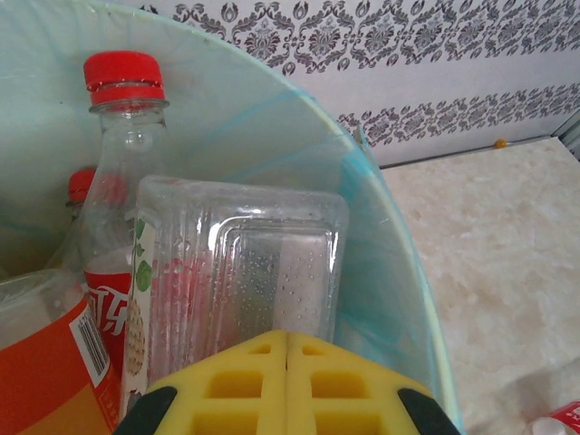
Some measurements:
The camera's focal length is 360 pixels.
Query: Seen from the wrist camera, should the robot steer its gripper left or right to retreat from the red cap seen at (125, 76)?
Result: right
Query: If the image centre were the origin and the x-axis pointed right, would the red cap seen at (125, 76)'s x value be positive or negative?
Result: negative
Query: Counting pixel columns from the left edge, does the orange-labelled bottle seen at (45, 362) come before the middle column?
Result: yes
